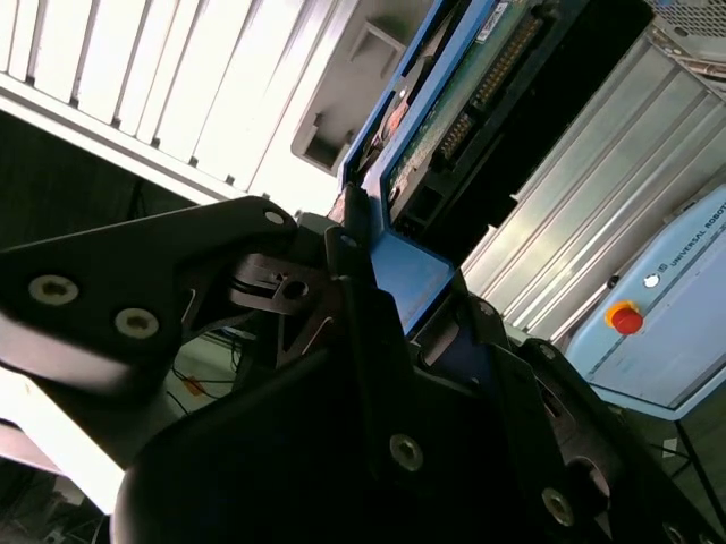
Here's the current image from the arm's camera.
Question: I need to know which is nearer the camera, pixel (609, 336) or pixel (56, 377).
Answer: pixel (56, 377)

Question: I need to know which is nearer the camera, pixel (711, 192) or pixel (575, 343).
Answer: pixel (711, 192)

Question: I need to know which is nearer the camera, pixel (335, 28) or pixel (343, 336).
Answer: pixel (343, 336)

